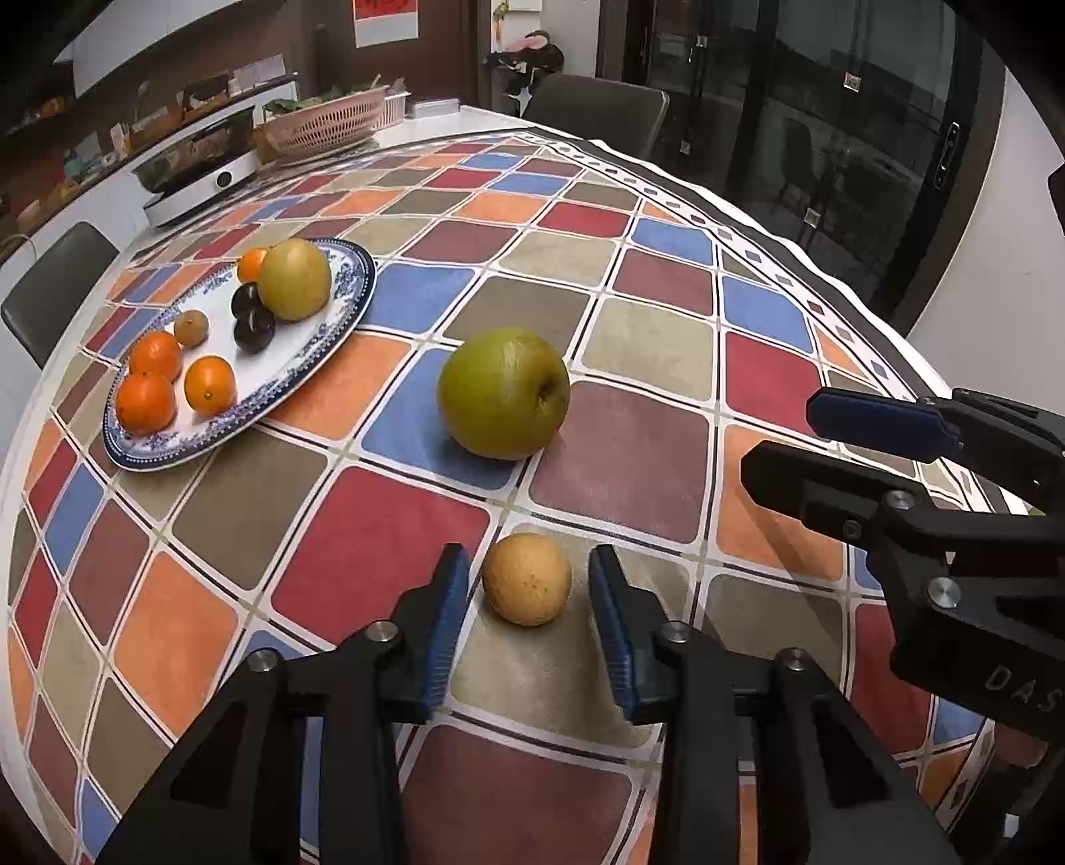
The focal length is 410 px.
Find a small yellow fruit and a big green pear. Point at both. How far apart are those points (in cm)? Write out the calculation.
Small yellow fruit: at (526, 577), depth ~ 11.2 cm
Big green pear: at (504, 393), depth ~ 13.0 cm
Difference in the image plane ~ 5.5 cm
Depth difference = 13.0 - 11.2 = 1.8 cm
Total distance = sqrt(difference in the image plane**2 + depth difference**2) = sqrt(5.5**2 + 1.8**2) = 5.8 cm
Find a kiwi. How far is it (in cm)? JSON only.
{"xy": [192, 328], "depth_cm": 19.1}
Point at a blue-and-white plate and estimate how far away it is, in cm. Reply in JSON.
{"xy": [347, 293], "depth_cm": 21.1}
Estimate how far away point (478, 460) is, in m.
0.16
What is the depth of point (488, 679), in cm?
11.4
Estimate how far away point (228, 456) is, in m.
0.16
